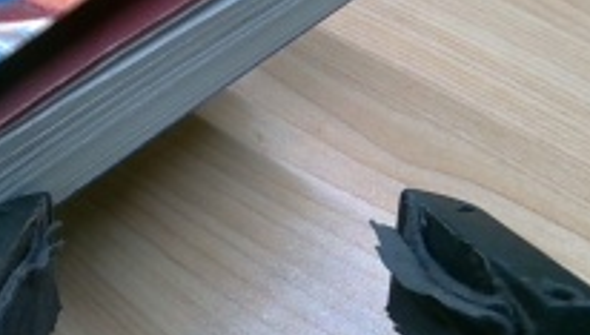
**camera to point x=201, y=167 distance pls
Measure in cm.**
That's 17.5 cm.

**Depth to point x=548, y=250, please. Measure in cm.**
Looks like 17.6 cm.

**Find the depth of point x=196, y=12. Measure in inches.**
4.1 in from the camera.

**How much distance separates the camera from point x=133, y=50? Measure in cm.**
About 9.5 cm.

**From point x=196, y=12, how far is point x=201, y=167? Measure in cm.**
approx 7.6 cm

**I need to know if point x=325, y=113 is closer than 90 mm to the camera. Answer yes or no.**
no

